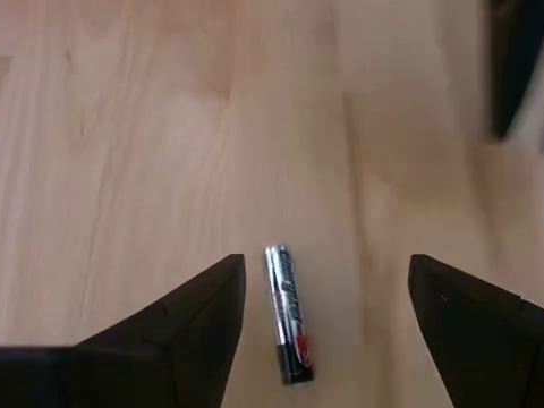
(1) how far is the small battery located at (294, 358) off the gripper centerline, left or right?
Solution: 1.2 cm left.
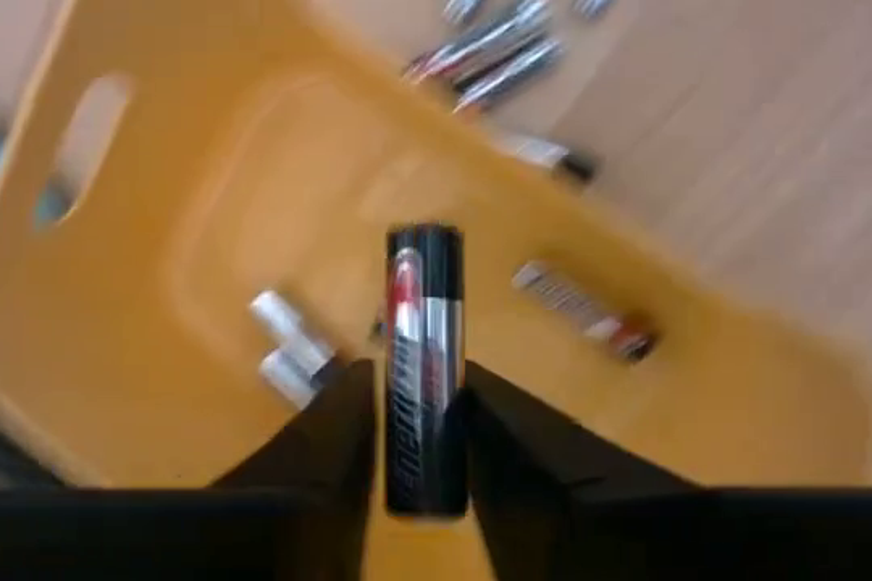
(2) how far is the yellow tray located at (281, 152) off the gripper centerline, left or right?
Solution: 4.3 cm left.
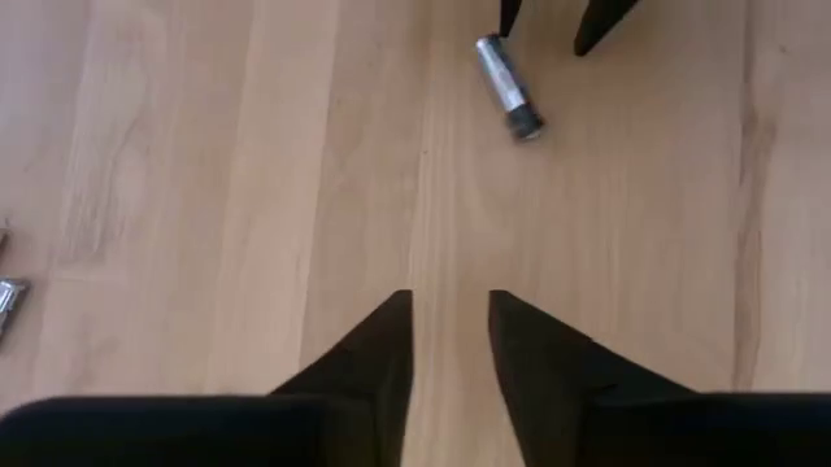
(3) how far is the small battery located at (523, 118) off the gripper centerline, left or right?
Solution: 3.7 cm right.
